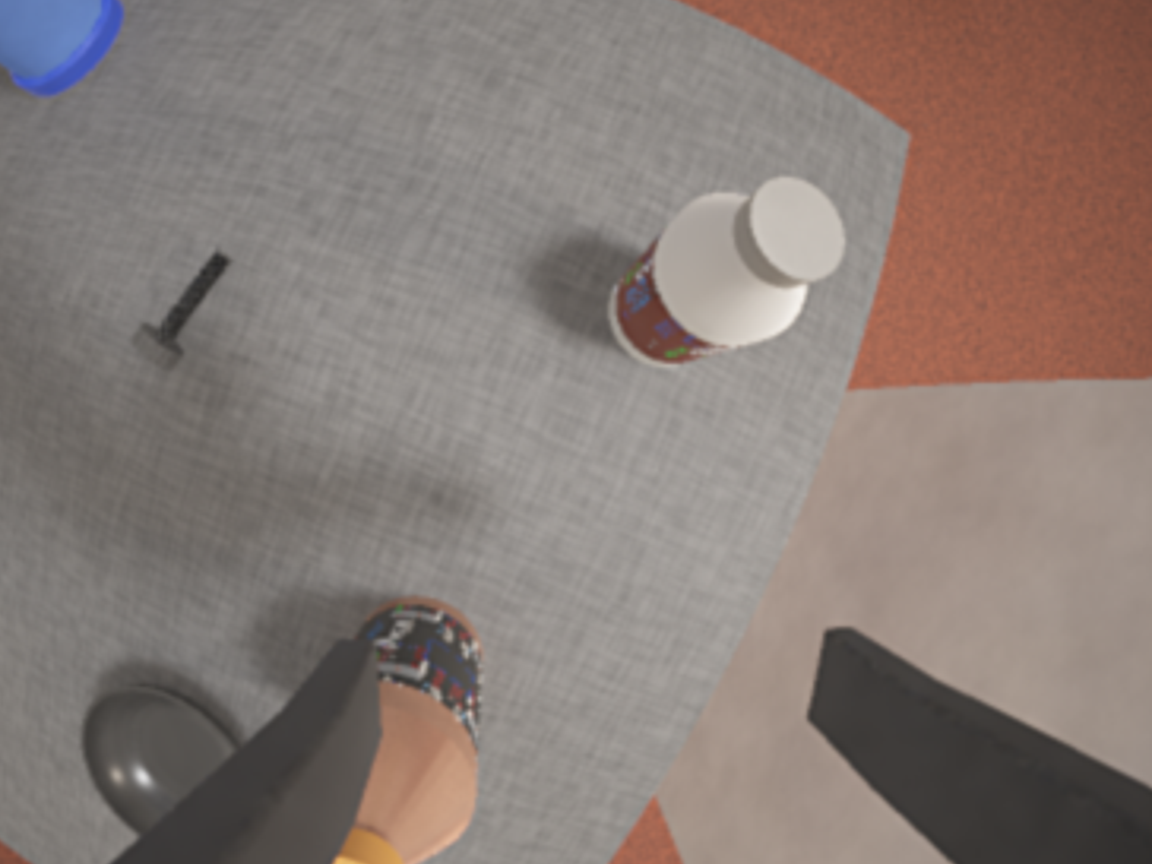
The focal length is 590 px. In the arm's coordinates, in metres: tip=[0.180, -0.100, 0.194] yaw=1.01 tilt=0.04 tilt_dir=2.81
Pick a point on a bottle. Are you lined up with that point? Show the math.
Bottle: at (409, 757)
Spot straight below the gripper: (539, 522)
Offset right in the image ≈ -0.046 m
Offset up in the image ≈ -0.049 m
Image right, in the arm's axes = (cos(yaw), sin(yaw)) = (cos(1.01), sin(1.01)) = (0.532, 0.847)
Image up, in the arm's axes = (-sin(yaw), cos(yaw)) = (-0.847, 0.532)
Move = offset right · image right + offset up · image up = -0.046 · (0.532, 0.847) + (-0.049) · (-0.847, 0.532) = (0.017, -0.065) m
Goal = tip + move = (0.180, -0.100) + (0.017, -0.065) = (0.197, -0.165) m
Length of the move = √(0.017² + (-0.065)²) = 0.067 m
Lined up (within 0.02 m)? 0.067 ≥ 0.02, so no
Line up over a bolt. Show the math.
Bolt: at (181, 311)
Spot straight below the gripper: (539, 522)
Offset right in the image ≈ -0.179 m
Offset up in the image ≈ 0.107 m
Image right, in the arm's axes = (cos(yaw), sin(yaw)) = (cos(1.01), sin(1.01)) = (0.532, 0.847)
Image up, in the arm's axes = (-sin(yaw), cos(yaw)) = (-0.847, 0.532)
Move = offset right · image right + offset up · image up = -0.179 · (0.532, 0.847) + 0.107 · (-0.847, 0.532) = (-0.186, -0.095) m
Goal = tip + move = (0.180, -0.100) + (-0.186, -0.095) = (-0.006, -0.195) m
Length of the move = √((-0.186)² + (-0.095)²) = 0.209 m
Lined up to begin with (within 0.02 m)? 0.209 ≥ 0.02, so no
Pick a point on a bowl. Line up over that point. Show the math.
Bowl: at (150, 748)
Spot straight below the gripper: (539, 522)
Offset right in the image ≈ -0.235 m
Offset up in the image ≈ -0.147 m
Image right, in the arm's axes = (cos(yaw), sin(yaw)) = (cos(1.01), sin(1.01)) = (0.532, 0.847)
Image up, in the arm's axes = (-sin(yaw), cos(yaw)) = (-0.847, 0.532)
Move = offset right · image right + offset up · image up = -0.235 · (0.532, 0.847) + (-0.147) · (-0.847, 0.532) = (-0.001, -0.277) m
Goal = tip + move = (0.180, -0.100) + (-0.001, -0.277) = (0.179, -0.377) m
Length of the move = √((-0.001)² + (-0.277)²) = 0.277 m
Lined up to begin with (within 0.02 m)? 0.277 ≥ 0.02, so no
